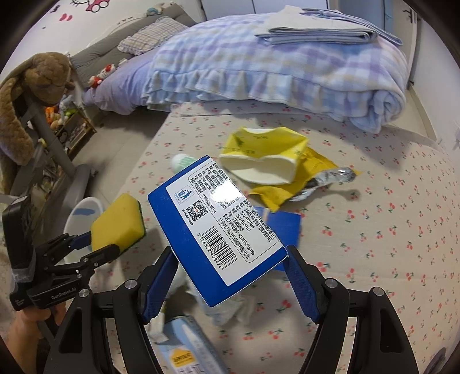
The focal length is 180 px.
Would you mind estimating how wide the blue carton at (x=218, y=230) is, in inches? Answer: I'd put it at 2.2 in.
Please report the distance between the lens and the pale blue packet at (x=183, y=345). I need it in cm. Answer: It's about 14.2 cm away.
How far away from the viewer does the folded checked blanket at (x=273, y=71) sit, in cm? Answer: That's 23.1 cm.
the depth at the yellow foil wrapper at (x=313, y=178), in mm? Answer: I'd estimate 208 mm.
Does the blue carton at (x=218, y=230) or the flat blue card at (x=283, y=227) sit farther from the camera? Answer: the flat blue card
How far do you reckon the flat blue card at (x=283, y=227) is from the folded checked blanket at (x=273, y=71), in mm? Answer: ~250 mm
